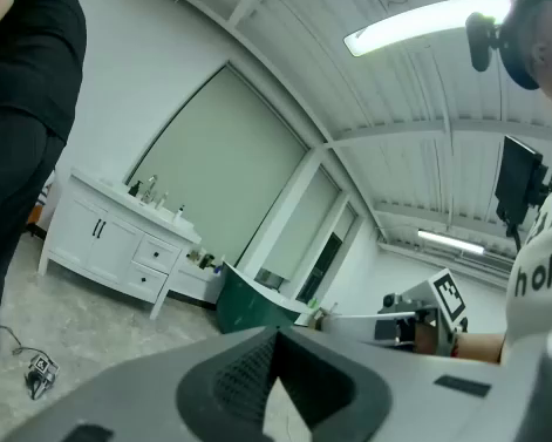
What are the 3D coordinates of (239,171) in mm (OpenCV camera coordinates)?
(-432, -592, 2081)

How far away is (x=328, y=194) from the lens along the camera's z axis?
301.4 centimetres

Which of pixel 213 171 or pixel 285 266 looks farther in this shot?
pixel 285 266

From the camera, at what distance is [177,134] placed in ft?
5.290

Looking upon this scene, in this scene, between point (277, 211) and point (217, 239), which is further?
point (277, 211)

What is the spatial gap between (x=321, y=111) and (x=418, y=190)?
1.932 meters

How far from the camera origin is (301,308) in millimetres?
2788

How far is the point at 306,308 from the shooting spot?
9.603 feet

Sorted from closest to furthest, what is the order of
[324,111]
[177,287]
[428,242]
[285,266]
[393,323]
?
[393,323] → [177,287] → [324,111] → [285,266] → [428,242]

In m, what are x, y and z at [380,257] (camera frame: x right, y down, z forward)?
(2.709, 0.902, 4.111)

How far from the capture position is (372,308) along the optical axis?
3539mm

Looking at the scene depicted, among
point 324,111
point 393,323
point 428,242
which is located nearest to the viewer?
point 393,323

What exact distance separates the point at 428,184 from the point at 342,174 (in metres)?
1.364

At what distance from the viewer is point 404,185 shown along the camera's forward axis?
2.499 m

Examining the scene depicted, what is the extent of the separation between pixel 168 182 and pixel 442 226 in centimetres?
404.2

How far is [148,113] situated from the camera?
1.279 meters

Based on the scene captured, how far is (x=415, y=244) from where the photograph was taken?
374.8 centimetres

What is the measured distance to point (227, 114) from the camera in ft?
6.119

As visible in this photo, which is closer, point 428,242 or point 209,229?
point 209,229

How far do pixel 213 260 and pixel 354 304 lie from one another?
363.1 cm

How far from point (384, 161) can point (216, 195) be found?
2.392m

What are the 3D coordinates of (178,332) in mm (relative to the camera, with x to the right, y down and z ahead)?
(-809, 895, 1177)

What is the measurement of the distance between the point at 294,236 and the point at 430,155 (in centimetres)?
220.2
